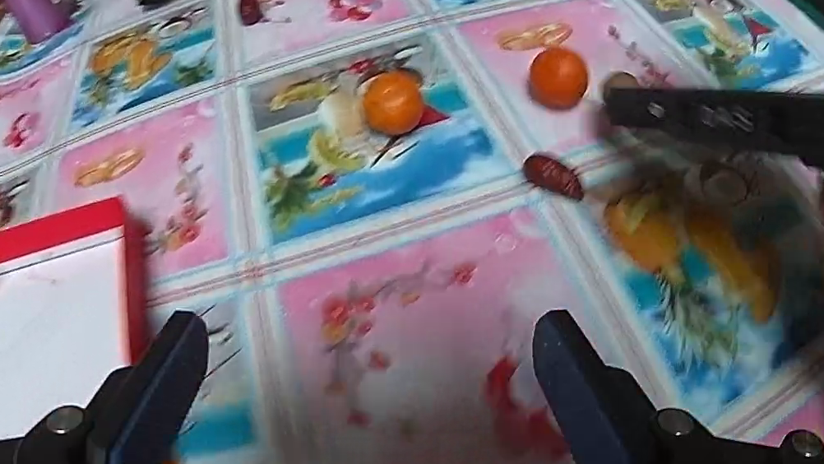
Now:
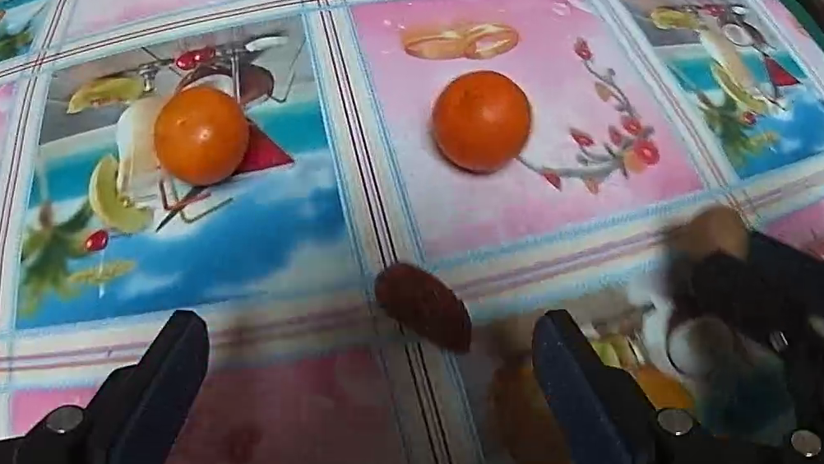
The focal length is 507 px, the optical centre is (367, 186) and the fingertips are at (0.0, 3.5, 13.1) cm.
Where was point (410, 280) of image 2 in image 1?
[544, 163]
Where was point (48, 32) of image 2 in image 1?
[226, 63]
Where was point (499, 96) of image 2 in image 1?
[568, 62]
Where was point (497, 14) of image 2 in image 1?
[554, 17]
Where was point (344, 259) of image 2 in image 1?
[500, 162]
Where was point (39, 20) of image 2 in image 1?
[213, 56]
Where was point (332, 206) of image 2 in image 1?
[484, 137]
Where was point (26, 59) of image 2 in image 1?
[216, 81]
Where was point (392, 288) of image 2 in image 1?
[534, 170]
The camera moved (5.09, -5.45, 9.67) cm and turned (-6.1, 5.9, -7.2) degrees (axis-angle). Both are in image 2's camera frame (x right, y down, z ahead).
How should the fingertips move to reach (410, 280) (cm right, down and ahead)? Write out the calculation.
Match in image 1: (544, 163)
Lens distortion: small
Corrected for the turn = (544, 163) rotated by (6.1, -5.9, 7.2) degrees = (493, 129)
Shift in y = 129 - 280 = -151 px
Pixels from centre = 129 - 186 = -57 px
Depth = (focal length × move down - pixels from centre × move ahead) / shift = (507 × (-5.45) - (-57) × 9.67) / (-151) = (-2763.15 - (-551.19)) / (-151) = -2211.96 / (-151) = 14.6 cm
Right of the camera = (x - centre x) × depth / focal length = (410 - 367) × 14.6 / 507 = 1.2 cm
Down from the camera = (y - centre y) × depth / focal length = (280 - 186) × 14.6 / 507 = 2.7 cm
From the fingertips = (right, down, depth) - fingertips = (1.2, 2.7, 14.6) - (0.0, 3.5, 13.1) = (1.2, -0.8, 1.5) cm
Between the fingers? no
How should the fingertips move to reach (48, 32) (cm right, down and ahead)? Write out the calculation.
Match in image 1: (226, 63)
Lens distortion: too large to triangulate
Estimated depth ≈ 22.2 cm
Right of the camera ≈ -17.1 cm
Down from the camera ≈ -8.2 cm
From the fingertips = (right, down, depth) - fingertips = (-17.1, -8.2, 22.2) - (0.0, 3.5, 13.1) = (-17.1, -11.7, 9.1) cm
Between the fingers? no
